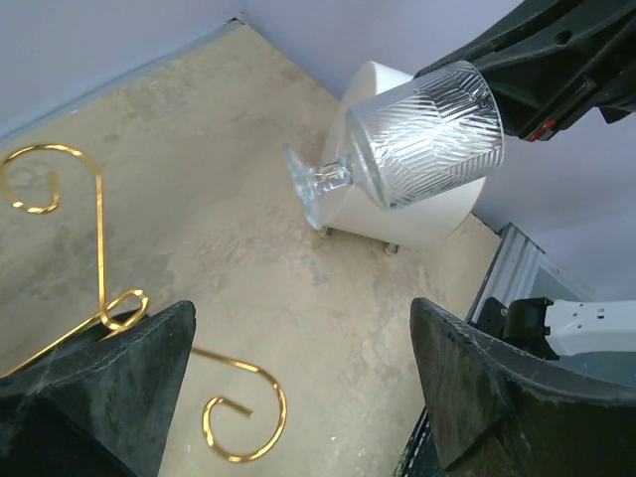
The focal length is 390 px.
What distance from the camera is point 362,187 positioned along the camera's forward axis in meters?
0.225

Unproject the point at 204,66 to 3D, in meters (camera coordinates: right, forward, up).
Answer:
(-0.222, 0.717, 0.328)

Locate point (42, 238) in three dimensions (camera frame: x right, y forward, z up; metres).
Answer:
(-0.363, 0.494, 0.004)

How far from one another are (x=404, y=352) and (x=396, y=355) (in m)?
0.018

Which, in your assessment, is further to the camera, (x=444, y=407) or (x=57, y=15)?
(x=57, y=15)

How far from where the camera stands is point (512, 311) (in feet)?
1.904

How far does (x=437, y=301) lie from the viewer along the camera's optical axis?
678mm

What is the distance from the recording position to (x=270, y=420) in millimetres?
500

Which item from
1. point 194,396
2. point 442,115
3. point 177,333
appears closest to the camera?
point 177,333

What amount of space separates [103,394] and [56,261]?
1.637 ft

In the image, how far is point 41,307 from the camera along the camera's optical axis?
0.461 meters

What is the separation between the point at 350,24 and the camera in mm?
729

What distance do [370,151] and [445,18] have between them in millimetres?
568

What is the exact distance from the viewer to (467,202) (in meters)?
0.500

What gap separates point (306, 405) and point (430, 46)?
62.3 centimetres

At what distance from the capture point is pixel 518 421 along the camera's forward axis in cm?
6.9

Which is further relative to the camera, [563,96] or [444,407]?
[563,96]
